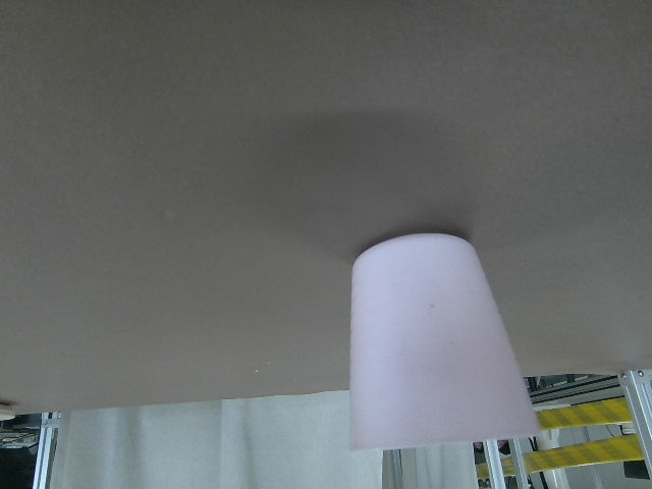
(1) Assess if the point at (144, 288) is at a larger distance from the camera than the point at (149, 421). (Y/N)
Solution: N
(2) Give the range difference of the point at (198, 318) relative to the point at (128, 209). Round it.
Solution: Around 0.13 m deeper.
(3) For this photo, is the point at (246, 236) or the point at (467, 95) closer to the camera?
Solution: That would be the point at (467, 95).
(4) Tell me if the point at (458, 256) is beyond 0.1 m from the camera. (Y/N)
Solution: Y
